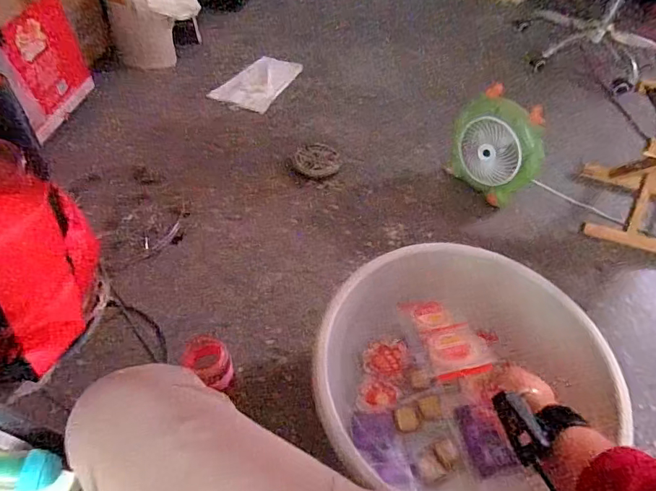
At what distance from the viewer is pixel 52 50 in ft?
3.951

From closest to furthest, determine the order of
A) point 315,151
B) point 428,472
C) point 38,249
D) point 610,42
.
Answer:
point 38,249
point 428,472
point 315,151
point 610,42

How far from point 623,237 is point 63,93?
1.540 meters

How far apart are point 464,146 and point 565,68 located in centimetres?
79.0

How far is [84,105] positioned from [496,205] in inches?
48.07

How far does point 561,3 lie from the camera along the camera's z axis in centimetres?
182.9

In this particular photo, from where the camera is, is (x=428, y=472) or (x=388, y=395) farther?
(x=388, y=395)

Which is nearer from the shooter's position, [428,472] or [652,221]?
[428,472]

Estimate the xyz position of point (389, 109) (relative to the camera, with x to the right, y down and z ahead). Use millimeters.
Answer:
(197, -440, 1436)

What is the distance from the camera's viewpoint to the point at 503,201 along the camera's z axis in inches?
45.43

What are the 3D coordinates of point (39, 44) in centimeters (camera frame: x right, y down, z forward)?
(-75.0, -52.3, 115.5)

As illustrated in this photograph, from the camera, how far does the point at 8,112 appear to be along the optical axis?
488 mm

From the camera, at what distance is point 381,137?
4.410 ft

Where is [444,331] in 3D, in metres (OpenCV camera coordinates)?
(0.216, 0.159, 0.823)

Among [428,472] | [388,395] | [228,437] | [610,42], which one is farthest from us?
[610,42]

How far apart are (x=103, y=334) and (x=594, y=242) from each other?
1.155 metres

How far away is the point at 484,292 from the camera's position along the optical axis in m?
0.877

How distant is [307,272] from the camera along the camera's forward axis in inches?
42.14

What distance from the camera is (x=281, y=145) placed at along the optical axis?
134.6 cm

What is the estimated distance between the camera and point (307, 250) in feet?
3.649

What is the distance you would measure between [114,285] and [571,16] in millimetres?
1876

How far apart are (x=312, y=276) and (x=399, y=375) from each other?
0.311 m

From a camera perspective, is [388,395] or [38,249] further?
[388,395]
